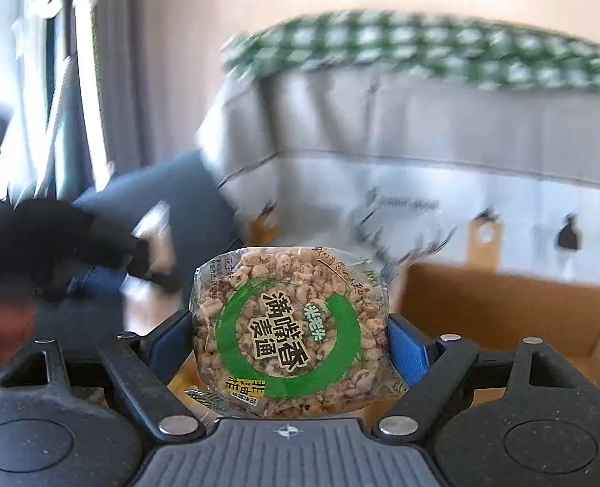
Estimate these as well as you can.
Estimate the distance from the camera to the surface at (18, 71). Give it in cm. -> 79.0 cm
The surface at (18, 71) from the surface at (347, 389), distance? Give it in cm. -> 122.6 cm
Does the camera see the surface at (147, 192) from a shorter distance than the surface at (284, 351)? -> No
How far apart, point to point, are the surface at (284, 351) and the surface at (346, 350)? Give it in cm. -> 2.0 cm
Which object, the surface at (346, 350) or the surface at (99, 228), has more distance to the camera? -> The surface at (99, 228)
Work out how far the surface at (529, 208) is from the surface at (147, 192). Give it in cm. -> 62.6 cm
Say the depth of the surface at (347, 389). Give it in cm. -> 11.4 cm
